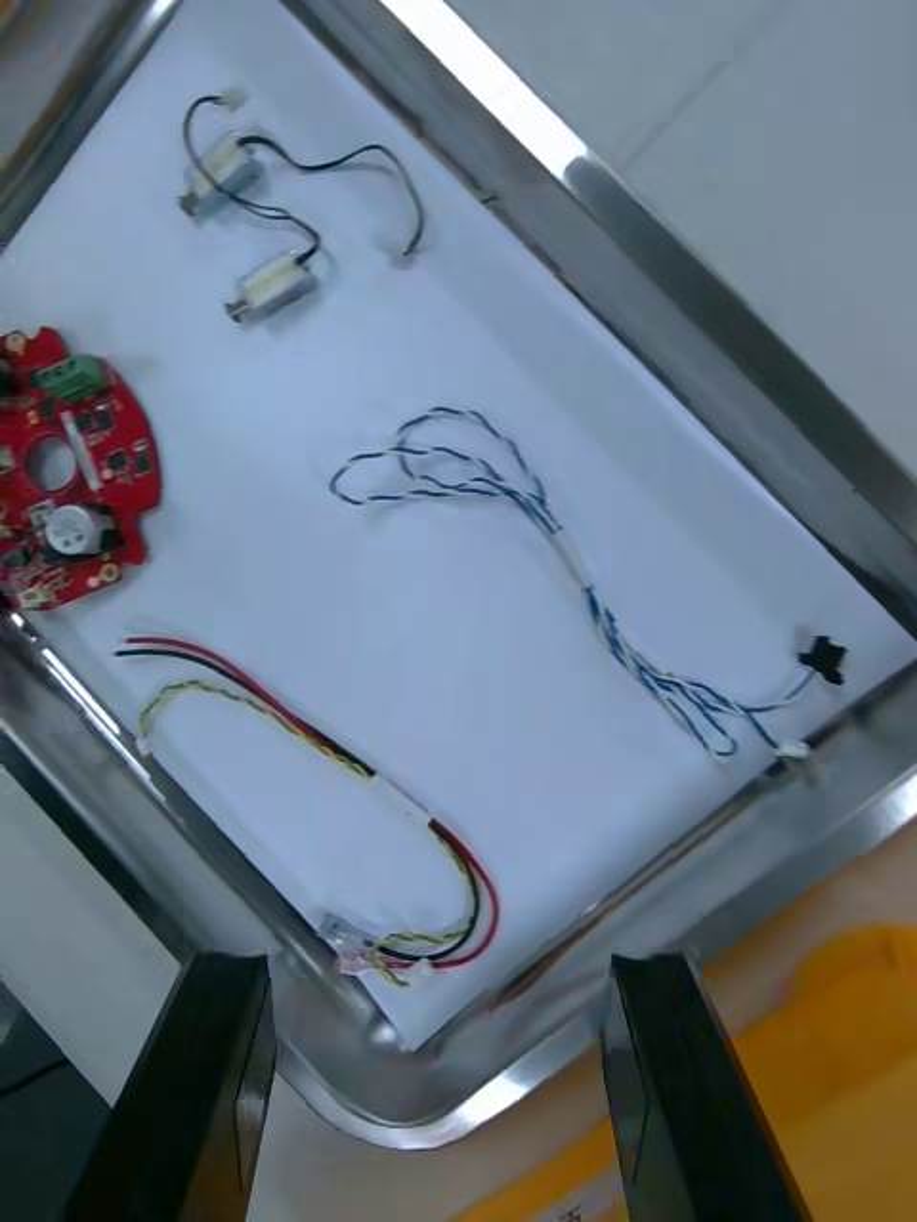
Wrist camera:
**Report the longest visible dimension of the green terminal block.**
21 millimetres

**How wide is the green terminal block where the fingers would close on it?**
12 millimetres

